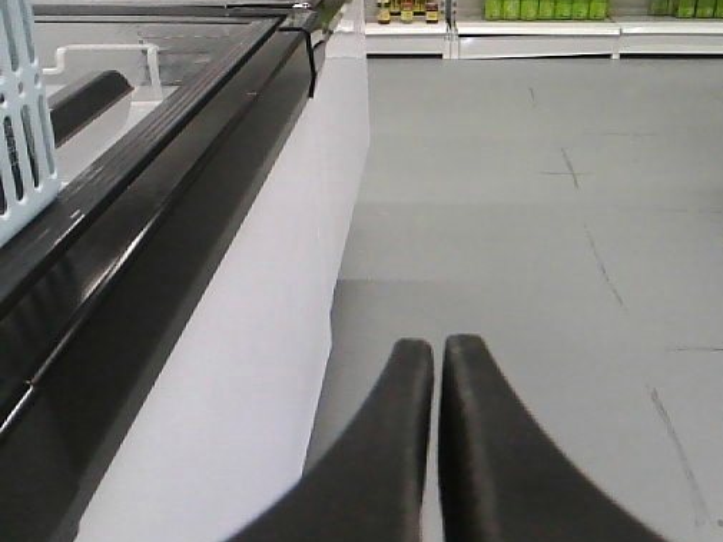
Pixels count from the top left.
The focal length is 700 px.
fingertip distance (the light blue slotted basket located at (26, 67)): 339 millimetres
